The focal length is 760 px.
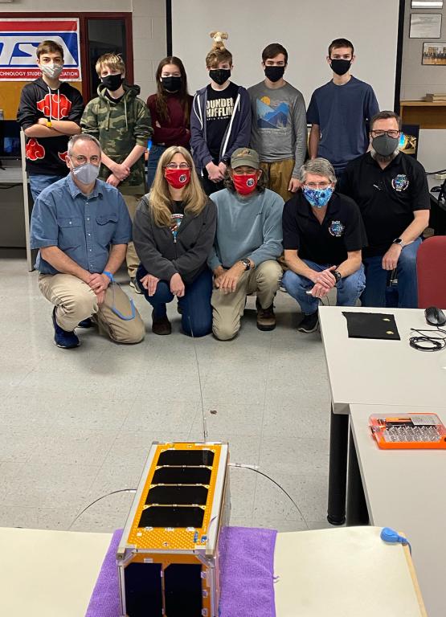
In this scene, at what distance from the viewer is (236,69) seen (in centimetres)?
629

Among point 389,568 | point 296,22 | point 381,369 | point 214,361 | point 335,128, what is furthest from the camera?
point 296,22

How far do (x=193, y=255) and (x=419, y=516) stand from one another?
2.96 m

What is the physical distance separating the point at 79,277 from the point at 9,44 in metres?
3.89

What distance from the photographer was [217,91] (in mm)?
4918

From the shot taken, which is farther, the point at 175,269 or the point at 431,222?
the point at 431,222

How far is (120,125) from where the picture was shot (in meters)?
5.12

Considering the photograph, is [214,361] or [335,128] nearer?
[214,361]

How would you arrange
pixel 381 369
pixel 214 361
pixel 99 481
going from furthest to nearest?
1. pixel 214 361
2. pixel 99 481
3. pixel 381 369

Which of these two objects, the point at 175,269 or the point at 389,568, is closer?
the point at 389,568

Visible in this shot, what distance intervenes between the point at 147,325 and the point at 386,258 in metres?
1.50

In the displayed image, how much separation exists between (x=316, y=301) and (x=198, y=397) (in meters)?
1.15

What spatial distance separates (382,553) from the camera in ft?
4.53

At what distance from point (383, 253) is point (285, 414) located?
4.79 ft

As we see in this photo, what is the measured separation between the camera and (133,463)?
3016 millimetres

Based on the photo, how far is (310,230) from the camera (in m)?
4.27

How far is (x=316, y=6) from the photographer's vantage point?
20.2ft

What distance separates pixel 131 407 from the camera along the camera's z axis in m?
3.53

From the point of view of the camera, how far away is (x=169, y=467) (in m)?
1.42

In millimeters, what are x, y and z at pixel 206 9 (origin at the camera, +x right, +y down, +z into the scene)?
(-138, -2443, 6211)

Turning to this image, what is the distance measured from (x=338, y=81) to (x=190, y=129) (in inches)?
40.5

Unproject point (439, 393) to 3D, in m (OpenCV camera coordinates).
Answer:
(0.62, 0.24, 2.17)

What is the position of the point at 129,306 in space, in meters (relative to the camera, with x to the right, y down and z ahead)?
(-0.54, -0.01, 4.41)
